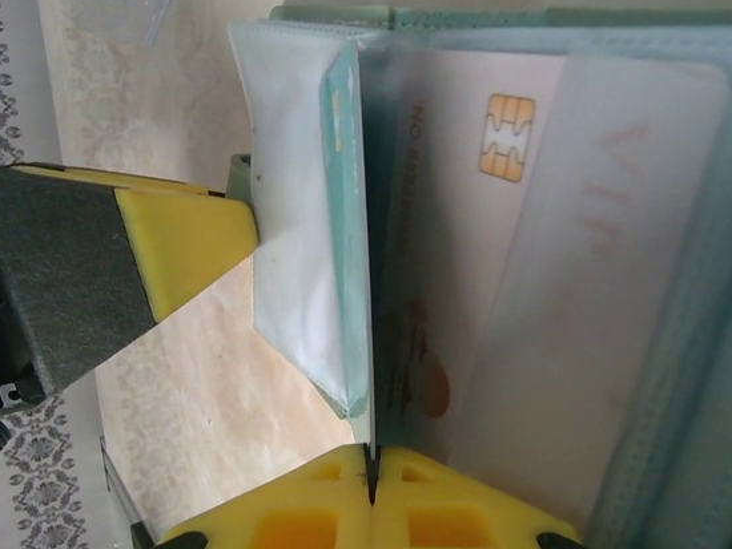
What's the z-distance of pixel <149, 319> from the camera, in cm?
13
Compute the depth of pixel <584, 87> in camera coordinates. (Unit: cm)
8
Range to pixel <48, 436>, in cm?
65
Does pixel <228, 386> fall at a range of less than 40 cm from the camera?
yes
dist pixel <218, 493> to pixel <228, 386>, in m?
0.08
